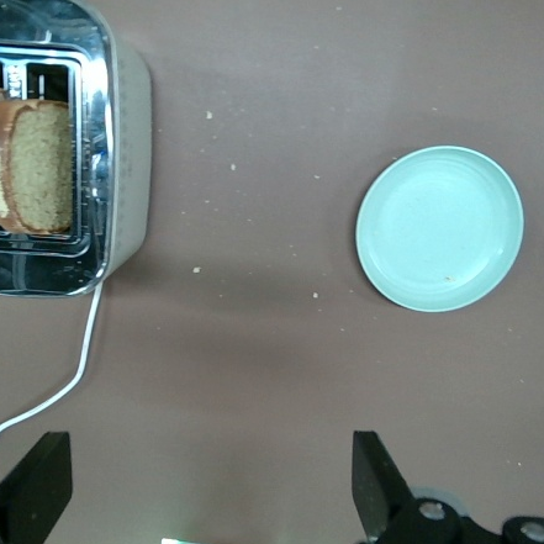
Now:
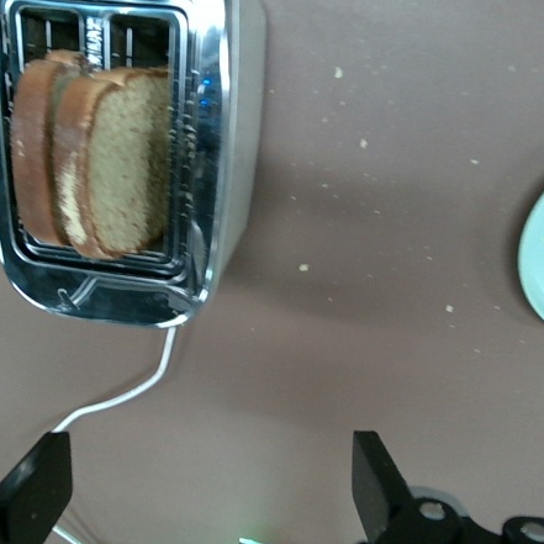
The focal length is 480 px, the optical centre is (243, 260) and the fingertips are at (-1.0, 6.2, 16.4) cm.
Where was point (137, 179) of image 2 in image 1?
[48, 177]
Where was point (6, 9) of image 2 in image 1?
out of view
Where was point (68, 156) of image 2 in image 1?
out of view
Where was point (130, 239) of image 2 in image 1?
[44, 222]
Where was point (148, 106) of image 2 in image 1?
[56, 127]
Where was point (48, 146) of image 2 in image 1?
out of view
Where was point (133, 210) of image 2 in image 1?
[46, 200]
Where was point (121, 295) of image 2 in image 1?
[37, 269]
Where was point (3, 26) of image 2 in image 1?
out of view
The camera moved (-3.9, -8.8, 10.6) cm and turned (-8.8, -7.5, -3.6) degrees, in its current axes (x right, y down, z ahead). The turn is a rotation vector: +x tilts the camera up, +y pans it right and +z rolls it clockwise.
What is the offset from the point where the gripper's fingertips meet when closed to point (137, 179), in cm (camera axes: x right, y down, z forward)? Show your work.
Same point in image 1: (48, 177)
Lens distortion: small
With the camera's turn undone = (48, 177) rotated by (8.8, 7.5, 3.6) degrees = (119, 93)
Parallax in y = 93 - 179 = -86 px
Pixels from centre = 93 - 260 = -167 px
Depth = (focal length × move down - pixels from centre × move ahead) / parallax = (480 × (-8.8) - (-167) × 10.6) / (-86) = (-4224 - (-1770.2)) / (-86) = -2453.8 / (-86) = 28.5 cm
Right of the camera = (x - centre x) × depth / focal length = (137 - 243) × 28.5 / 480 = -6.3 cm
Down from the camera = (y - centre y) × depth / focal length = (179 - 260) × 28.5 / 480 = -4.8 cm
From the fingertips = (right, down, depth) - fingertips = (-6.3, -4.8, 28.5) - (-1.0, 6.2, 16.4) = (-5.3, -11.0, 12.1) cm
If I closed now, would that point be between the fingertips? no
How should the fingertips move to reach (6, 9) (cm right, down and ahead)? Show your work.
Same point in image 1: out of view, so can't triangulate
Depth ≈ 26.2 cm
Right of the camera ≈ -13.1 cm
Down from the camera ≈ -13.9 cm
From the fingertips = (right, down, depth) - fingertips = (-13.1, -13.9, 26.2) - (-1.0, 6.2, 16.4) = (-12.1, -20.1, 9.8) cm
If I closed now, would that point be between the fingertips? no
